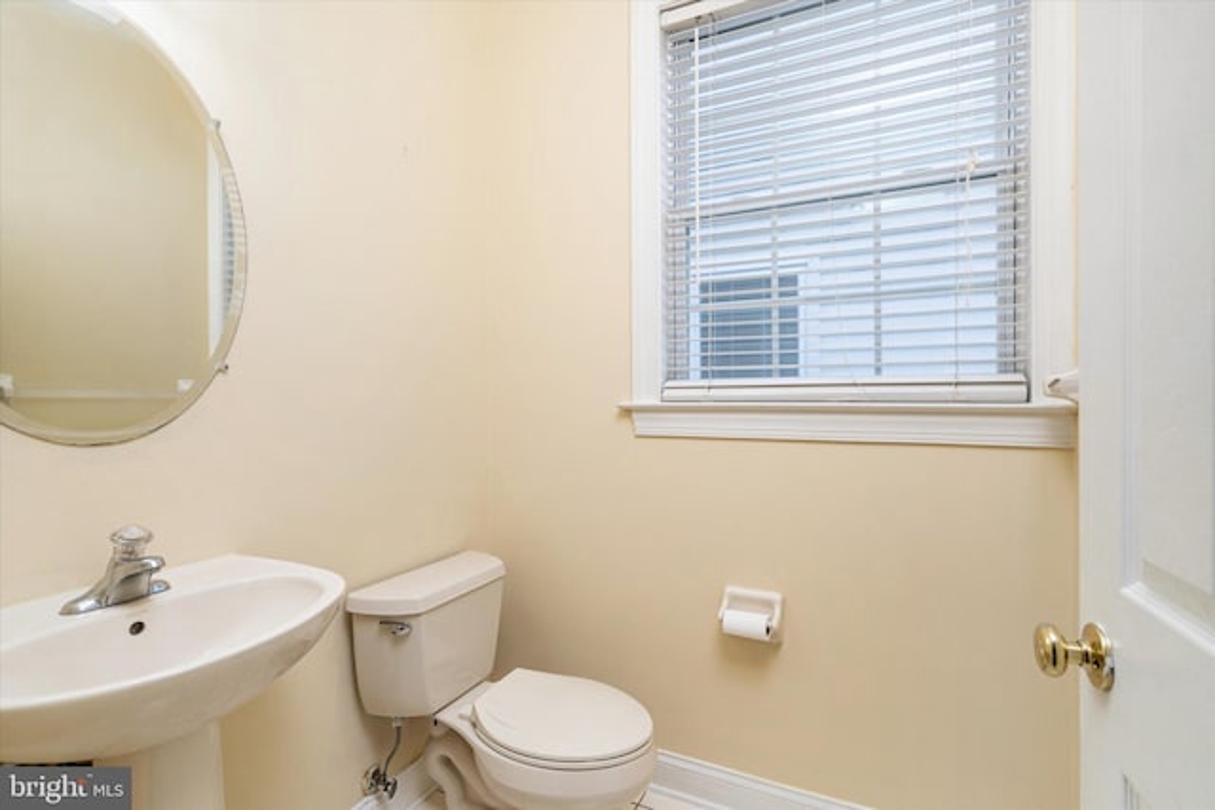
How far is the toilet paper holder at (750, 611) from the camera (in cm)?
153.1
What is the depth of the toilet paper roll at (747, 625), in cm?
150.5
